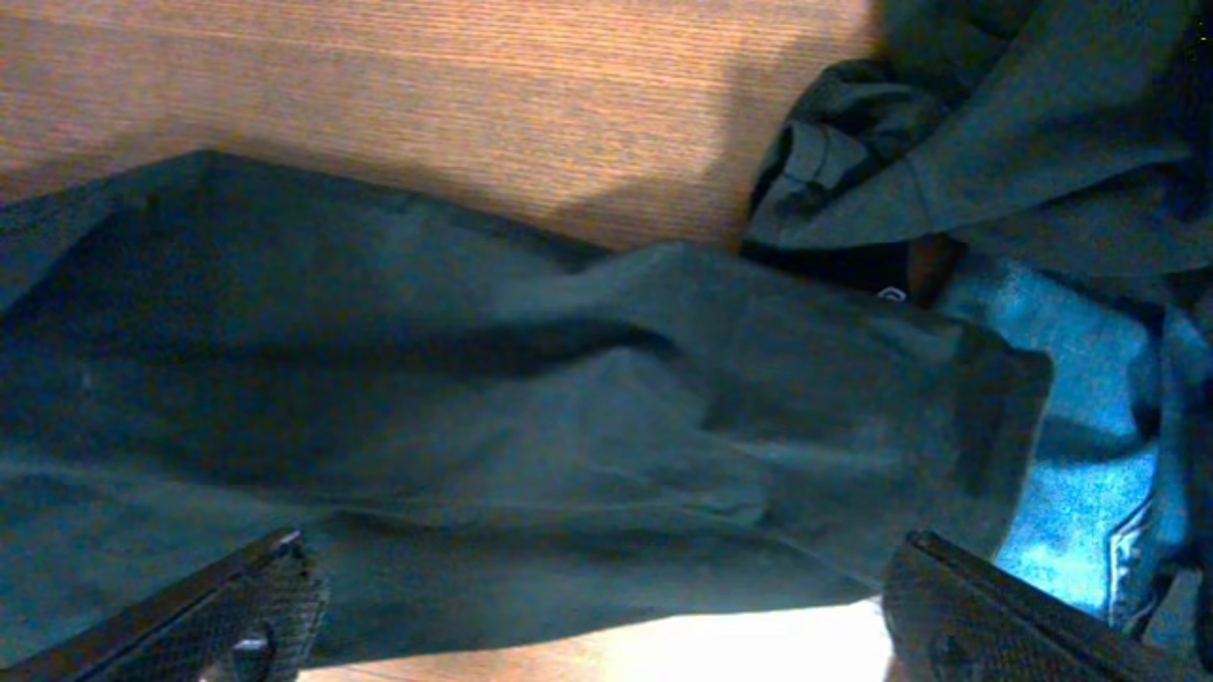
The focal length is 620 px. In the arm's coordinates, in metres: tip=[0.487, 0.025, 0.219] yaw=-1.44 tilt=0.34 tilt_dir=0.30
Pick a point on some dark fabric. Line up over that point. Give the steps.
Dark fabric: pixel (579, 438)
Where the gripper would land: (628, 371)
Error right in the image ~ -0.026 m
Error up in the image ~ -0.038 m
Image right, in the arm's axes = (cos(yaw), sin(yaw)) = (cos(-1.44), sin(-1.44)) = (0.130, -0.991)
Image up, in the arm's axes = (-sin(yaw), cos(yaw)) = (0.991, 0.130)
Move = error right * image right + error up * image up = -0.026 * (0.130, -0.991) + (-0.038) * (0.991, 0.130) = (-0.041, 0.021) m
Goal = tip + move = (0.487, 0.025) + (-0.041, 0.021) = (0.446, 0.046) m
Length of the move = sqrt((-0.041)**2 + 0.021**2) = 0.046 m
Lined up to begin with (within 0.02 m)? 0.046 >= 0.02, so no
